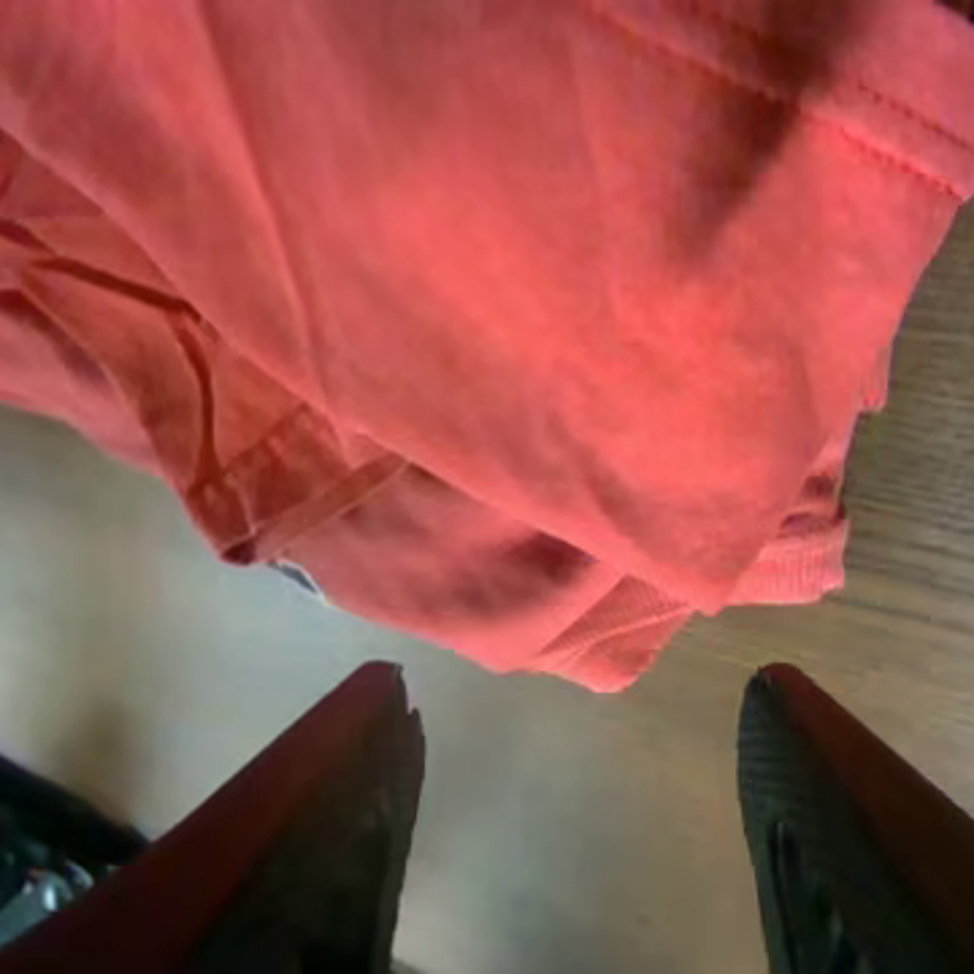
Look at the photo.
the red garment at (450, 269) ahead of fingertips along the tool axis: 6.9 cm
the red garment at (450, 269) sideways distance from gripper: Left: 2.0 cm
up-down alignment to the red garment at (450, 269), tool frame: Up: 4.4 cm
